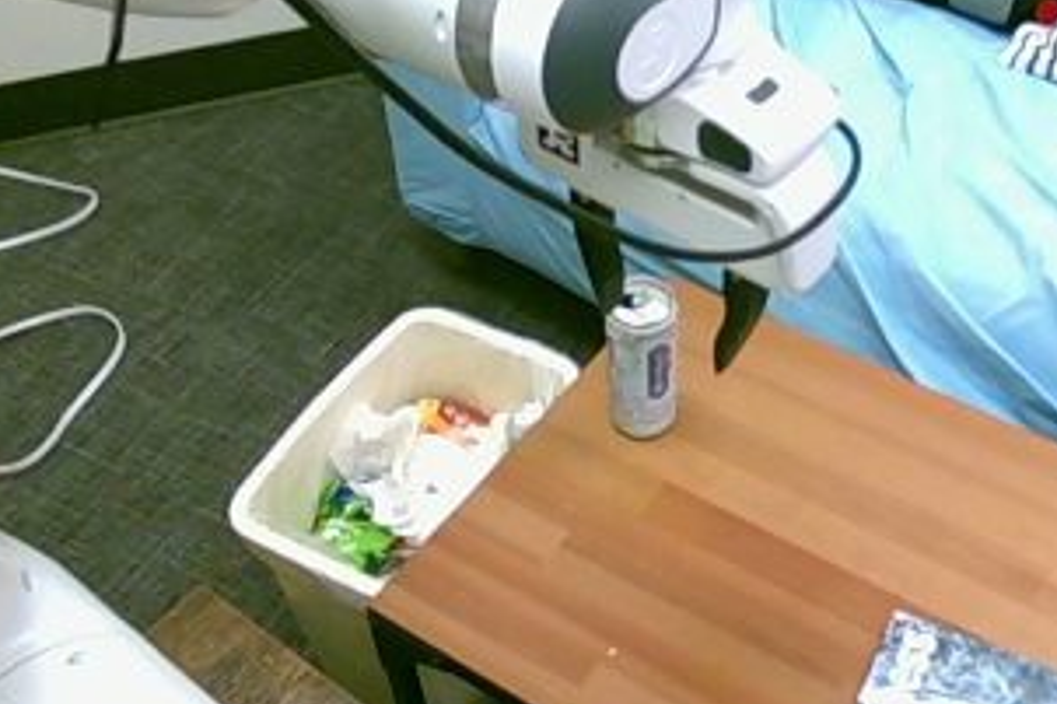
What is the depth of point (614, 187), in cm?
76.7
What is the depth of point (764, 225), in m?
0.706
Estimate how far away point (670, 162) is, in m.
0.728
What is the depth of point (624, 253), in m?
0.838
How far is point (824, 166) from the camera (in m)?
0.692
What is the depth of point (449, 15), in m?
0.575
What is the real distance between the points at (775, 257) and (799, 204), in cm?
4.2
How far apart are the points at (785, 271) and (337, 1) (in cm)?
26.4
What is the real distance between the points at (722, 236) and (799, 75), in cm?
9.6
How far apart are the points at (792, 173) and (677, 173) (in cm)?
7.5
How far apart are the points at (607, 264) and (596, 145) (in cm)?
9.4
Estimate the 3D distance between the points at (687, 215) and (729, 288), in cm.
5.2
